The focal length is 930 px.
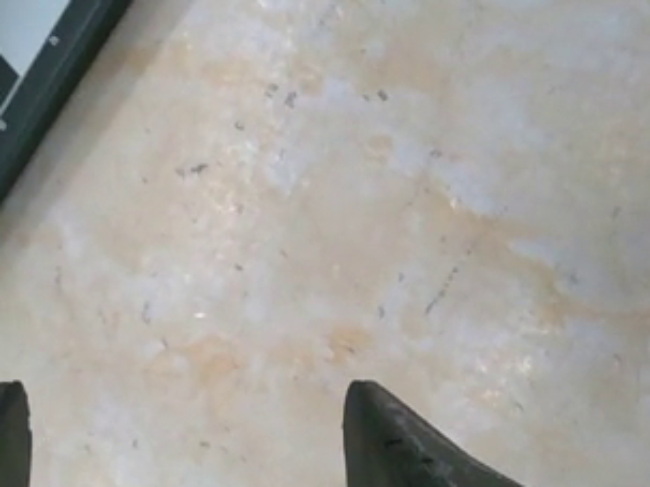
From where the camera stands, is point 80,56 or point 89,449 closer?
point 80,56

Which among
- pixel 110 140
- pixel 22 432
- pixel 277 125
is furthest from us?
pixel 110 140

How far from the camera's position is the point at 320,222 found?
27.4cm

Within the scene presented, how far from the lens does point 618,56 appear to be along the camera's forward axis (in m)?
0.236

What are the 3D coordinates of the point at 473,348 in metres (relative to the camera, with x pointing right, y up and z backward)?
(0.039, -0.029, -0.259)

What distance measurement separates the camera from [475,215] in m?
0.255

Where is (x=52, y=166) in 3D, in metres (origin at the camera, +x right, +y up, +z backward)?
(-0.096, 0.027, -0.317)

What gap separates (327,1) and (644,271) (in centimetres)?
11.2

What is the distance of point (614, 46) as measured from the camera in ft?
0.773

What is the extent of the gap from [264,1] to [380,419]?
17.9 cm

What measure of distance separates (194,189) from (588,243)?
120mm

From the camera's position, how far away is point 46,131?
307mm

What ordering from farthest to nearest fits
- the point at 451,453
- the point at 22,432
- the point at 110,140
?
the point at 110,140
the point at 22,432
the point at 451,453

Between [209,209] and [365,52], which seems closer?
[365,52]

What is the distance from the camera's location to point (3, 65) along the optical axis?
0.294m

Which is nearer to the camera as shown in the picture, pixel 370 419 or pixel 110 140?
pixel 370 419

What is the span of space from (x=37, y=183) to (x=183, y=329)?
7.7 cm

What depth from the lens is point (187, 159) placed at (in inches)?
11.52

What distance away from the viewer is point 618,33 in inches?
9.26

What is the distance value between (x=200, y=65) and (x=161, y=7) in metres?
0.023

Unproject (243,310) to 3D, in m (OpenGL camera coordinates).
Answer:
(-0.026, -0.021, -0.289)

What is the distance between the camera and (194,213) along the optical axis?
0.963ft

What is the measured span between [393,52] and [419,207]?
0.141 feet
